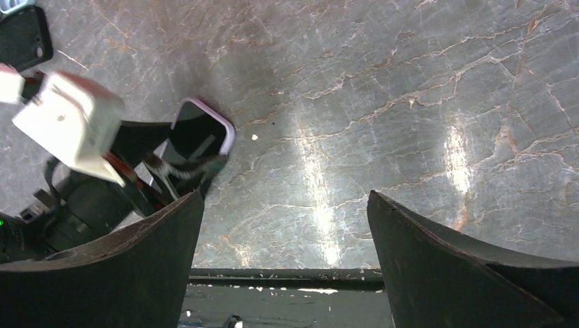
1. please estimate depth for the surface at x=349, y=209
[1] 0.288 metres
[2] 0.048 metres
[3] 0.159 metres
[4] 0.088 metres
1
2. Work out how far the surface at x=356, y=152 is from the camera's viewpoint.
[1] 0.058 metres
[2] 0.126 metres
[3] 0.277 metres
3
3. Find which of the surface at x=152, y=288 and the surface at x=500, y=92 lies farther from the camera.
[1] the surface at x=500, y=92
[2] the surface at x=152, y=288
1
4. I need to know which of the surface at x=456, y=37 and the surface at x=242, y=152 is farther from the camera.
[1] the surface at x=242, y=152
[2] the surface at x=456, y=37
1
5. What's the distance from my viewpoint to the surface at x=165, y=86?
[1] 0.252 metres
[2] 0.354 metres
2
6. How far off is the surface at x=349, y=209 from the surface at x=456, y=37?
[1] 0.172 metres
[2] 0.324 metres
1
